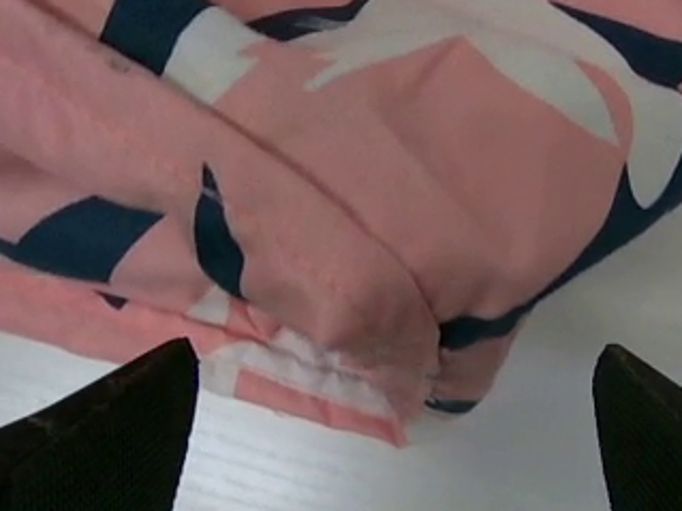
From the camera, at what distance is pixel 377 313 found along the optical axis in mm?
125

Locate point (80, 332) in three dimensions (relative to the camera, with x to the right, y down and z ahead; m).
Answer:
(-0.071, 0.021, 0.236)

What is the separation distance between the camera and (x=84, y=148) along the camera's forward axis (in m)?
0.13

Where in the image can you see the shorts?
[364,28]

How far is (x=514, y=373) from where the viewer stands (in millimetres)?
216

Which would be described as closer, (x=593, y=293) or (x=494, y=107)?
(x=494, y=107)

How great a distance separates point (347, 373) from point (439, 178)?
106 mm

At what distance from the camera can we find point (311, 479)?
0.23 metres

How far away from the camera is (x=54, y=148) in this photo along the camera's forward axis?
135 millimetres

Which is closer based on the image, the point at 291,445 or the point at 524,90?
the point at 524,90

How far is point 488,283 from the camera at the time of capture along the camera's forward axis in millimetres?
132

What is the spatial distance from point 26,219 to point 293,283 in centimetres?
6.0

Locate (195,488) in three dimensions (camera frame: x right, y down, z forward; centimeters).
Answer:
(-4.0, 6.4, 23.6)

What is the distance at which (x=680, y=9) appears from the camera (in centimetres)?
16.9

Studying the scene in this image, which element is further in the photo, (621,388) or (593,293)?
(593,293)

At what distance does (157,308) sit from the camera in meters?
0.23

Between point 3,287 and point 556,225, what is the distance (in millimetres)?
165

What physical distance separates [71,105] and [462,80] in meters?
0.06
